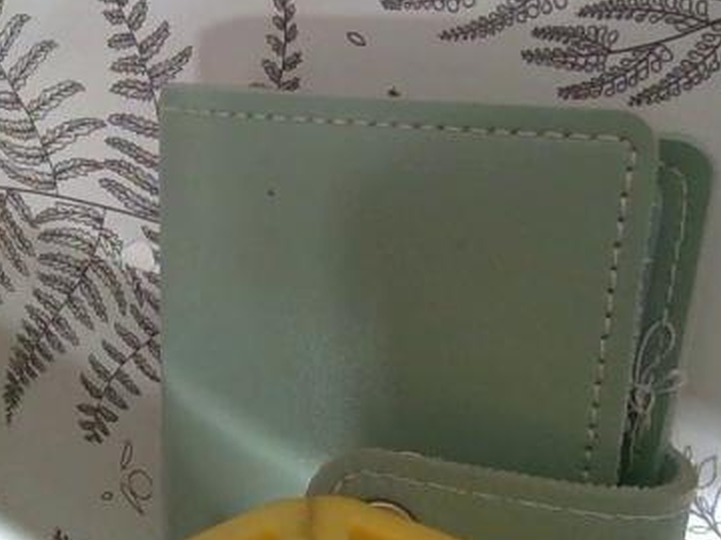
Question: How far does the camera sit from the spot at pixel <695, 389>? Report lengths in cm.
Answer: 11.3 cm

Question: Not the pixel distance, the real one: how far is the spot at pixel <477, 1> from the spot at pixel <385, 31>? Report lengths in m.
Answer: 0.014 m

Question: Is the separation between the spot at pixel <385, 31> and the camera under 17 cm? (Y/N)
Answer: Y

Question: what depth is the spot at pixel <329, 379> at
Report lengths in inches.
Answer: 4.4 in

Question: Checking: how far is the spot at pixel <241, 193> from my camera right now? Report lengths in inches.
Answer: 4.4 in

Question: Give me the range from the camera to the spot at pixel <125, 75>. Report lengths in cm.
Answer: 13.6 cm

